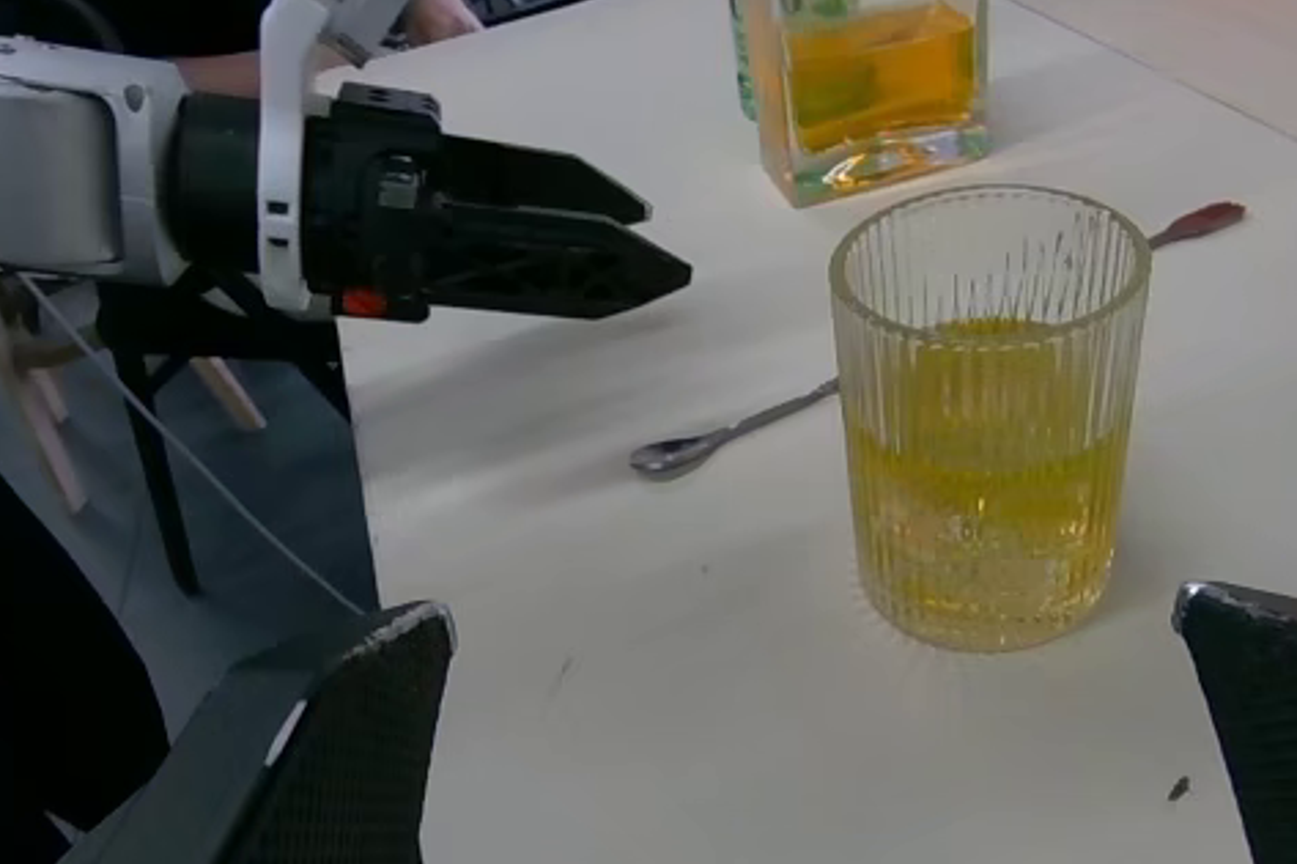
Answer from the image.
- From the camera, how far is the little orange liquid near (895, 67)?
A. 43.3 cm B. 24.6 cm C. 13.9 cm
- A.
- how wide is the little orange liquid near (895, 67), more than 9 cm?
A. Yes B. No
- B.
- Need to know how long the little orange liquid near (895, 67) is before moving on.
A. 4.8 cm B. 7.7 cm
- B.
